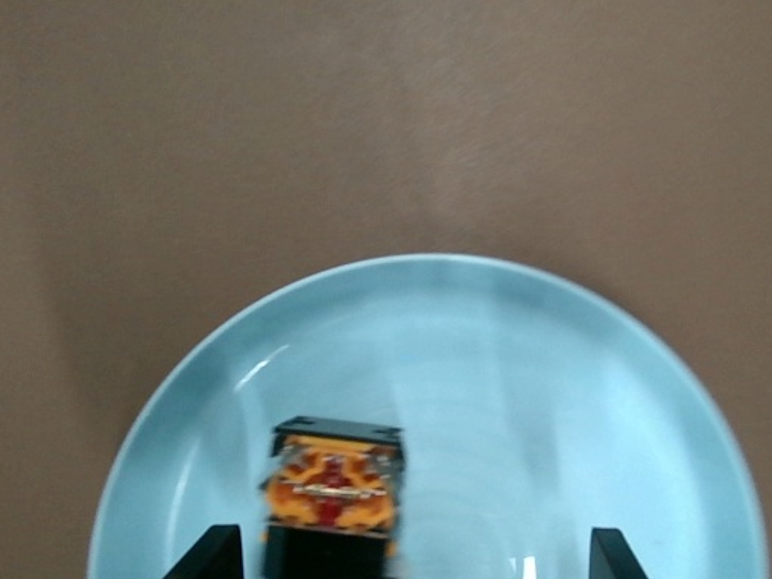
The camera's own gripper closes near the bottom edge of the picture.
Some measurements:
Q1. From the camera's perspective on the wrist, up or down to point at the plate at pixel (555, 421)?
A1. up

Q2. how far is the plate at pixel (555, 421) in front of gripper along the direction its pointing
(Unit: millimetres) Just the number.
A2. 15

Q3. To center the gripper on the plate at pixel (555, 421), go left or right?
A3. right

